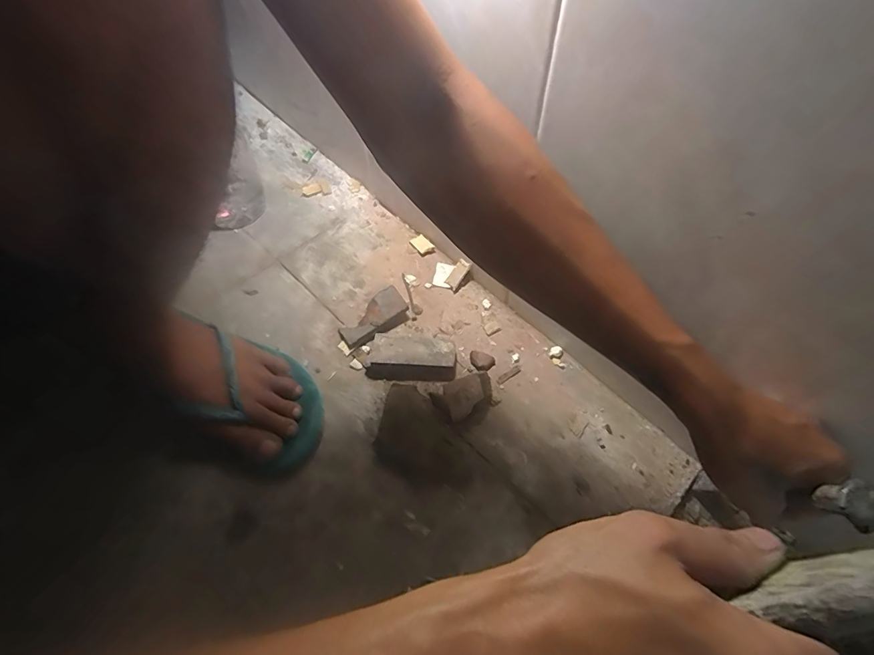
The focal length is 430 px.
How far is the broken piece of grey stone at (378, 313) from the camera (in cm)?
48.1
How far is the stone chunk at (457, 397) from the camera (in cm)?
42.8
